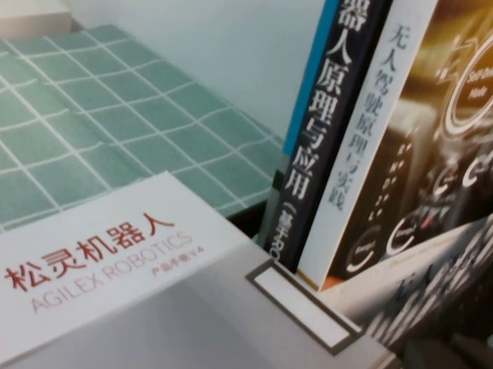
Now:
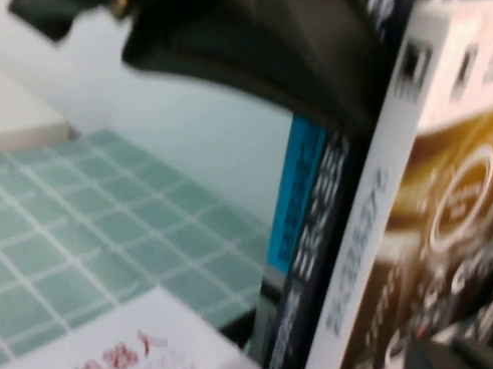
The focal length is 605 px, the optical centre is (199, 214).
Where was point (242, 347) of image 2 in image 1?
[250, 237]
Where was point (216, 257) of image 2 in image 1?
[220, 161]
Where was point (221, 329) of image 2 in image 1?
[229, 218]
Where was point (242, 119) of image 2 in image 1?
[258, 18]
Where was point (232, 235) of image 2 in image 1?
[238, 141]
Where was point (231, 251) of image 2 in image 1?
[237, 156]
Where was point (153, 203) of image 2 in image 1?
[157, 103]
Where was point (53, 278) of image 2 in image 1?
[52, 168]
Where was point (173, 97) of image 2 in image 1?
out of view
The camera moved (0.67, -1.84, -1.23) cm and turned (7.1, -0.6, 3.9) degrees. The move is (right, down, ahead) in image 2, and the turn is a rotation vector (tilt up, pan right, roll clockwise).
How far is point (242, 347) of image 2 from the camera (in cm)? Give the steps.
Match in image 1: (250, 237)
Lens distortion: small
Without the rotation = (250, 237) rotated by (-7.1, 0.6, -3.9) degrees = (261, 309)
Parallax in y = 309 - 347 = -38 px
Pixels from centre = 309 - 214 = 95 px
Depth = (focal length * move down - pixels from centre * move ahead) / parallax = (605 * (-1.84) - 95 * (-1.23)) / (-38) = (-1113.2 - (-116.85)) / (-38) = -996.35 / (-38) = 26.2 cm
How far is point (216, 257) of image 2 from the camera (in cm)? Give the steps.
Match in image 1: (220, 161)
Lens distortion: small
Without the rotation = (220, 161) rotated by (-7.1, 0.6, -3.9) degrees = (225, 235)
Parallax in y = 235 - 257 = -22 px
Pixels from centre = 235 - 214 = 21 px
Depth = (focal length * move down - pixels from centre * move ahead) / parallax = (605 * (-1.84) - 21 * (-1.23)) / (-22) = (-1113.2 - (-25.83)) / (-22) = -1087.37 / (-22) = 49.4 cm
